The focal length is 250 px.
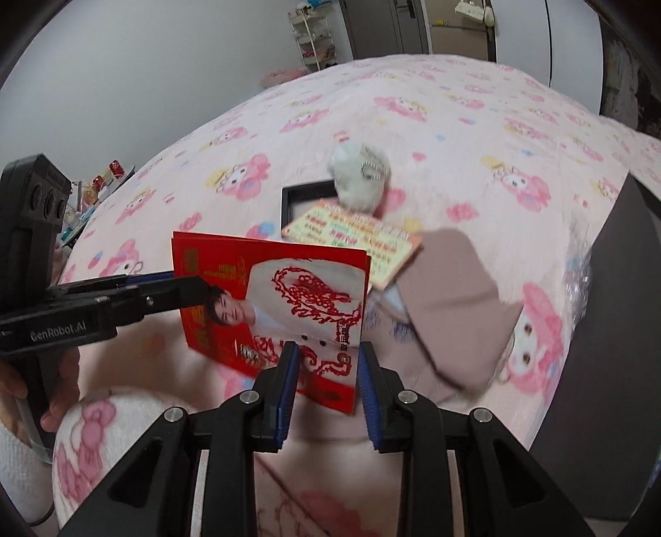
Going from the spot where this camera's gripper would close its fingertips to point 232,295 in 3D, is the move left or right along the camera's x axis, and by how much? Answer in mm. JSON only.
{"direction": "left", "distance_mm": 54}

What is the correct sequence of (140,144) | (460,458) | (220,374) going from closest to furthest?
(460,458) → (220,374) → (140,144)

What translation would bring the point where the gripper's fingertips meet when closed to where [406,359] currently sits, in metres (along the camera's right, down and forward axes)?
(0.046, 0.009, 0.013)

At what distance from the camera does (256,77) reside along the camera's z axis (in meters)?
1.512

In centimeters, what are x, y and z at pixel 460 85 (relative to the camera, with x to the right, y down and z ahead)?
(34.9, -51.7, 45.0)

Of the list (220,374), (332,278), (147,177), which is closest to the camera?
(332,278)

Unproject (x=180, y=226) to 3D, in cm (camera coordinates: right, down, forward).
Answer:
(-17.0, -6.5, 25.7)

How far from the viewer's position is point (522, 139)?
0.268 m

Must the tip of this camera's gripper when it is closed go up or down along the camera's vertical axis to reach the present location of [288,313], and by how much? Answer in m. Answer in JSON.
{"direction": "up", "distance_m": 0.021}

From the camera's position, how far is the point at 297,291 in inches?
4.60

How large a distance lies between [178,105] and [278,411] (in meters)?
2.072

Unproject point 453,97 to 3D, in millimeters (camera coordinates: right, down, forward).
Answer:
(273, -399, 391)

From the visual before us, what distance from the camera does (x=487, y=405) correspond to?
0.118 metres

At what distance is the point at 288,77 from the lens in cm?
145.1

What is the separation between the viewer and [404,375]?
0.138m

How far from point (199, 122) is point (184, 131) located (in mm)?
134

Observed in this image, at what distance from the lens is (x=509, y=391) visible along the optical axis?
118mm

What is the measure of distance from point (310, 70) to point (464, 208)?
7.634 feet

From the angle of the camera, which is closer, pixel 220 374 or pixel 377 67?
pixel 220 374

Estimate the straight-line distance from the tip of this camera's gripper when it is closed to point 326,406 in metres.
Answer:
0.035

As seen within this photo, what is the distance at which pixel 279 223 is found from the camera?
238 millimetres

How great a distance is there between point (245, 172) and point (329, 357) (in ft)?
0.889

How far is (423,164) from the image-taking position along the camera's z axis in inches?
9.70

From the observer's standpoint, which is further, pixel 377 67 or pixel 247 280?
pixel 377 67

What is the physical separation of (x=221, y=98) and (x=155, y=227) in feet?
6.197

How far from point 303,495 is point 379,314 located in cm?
12.4

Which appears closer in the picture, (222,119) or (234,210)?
(234,210)
